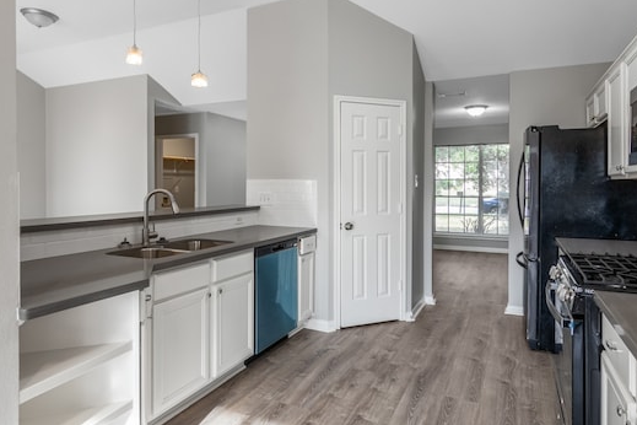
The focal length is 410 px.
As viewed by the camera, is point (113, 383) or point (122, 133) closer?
point (113, 383)

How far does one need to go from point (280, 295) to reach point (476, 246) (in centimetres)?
598

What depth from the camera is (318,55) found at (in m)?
3.53

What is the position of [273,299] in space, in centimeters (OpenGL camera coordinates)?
(-33, -64, -303)

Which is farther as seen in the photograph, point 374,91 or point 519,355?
point 374,91

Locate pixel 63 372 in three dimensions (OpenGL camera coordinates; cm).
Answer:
(-90, -57, -149)

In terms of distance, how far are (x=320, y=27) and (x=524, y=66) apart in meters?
2.06

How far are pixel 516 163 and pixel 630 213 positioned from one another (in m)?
1.30

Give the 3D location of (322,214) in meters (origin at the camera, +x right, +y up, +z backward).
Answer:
(0.04, -0.01, -3.62)

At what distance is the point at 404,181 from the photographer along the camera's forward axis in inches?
150

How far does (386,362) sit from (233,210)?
5.69 feet

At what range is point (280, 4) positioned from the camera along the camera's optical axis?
145 inches

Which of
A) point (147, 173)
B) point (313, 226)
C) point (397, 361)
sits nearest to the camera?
point (397, 361)

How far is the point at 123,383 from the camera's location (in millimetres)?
1730

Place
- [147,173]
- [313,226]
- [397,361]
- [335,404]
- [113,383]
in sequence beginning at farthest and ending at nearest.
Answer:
[147,173]
[313,226]
[397,361]
[335,404]
[113,383]

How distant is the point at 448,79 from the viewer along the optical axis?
4464 millimetres

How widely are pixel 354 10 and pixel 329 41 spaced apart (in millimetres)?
382

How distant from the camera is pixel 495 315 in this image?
4.06 m

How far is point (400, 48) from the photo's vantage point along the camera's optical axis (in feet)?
12.2

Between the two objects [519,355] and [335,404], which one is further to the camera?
[519,355]

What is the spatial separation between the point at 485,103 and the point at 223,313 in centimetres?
505

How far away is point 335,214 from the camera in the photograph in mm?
3613

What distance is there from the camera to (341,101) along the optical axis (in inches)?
140
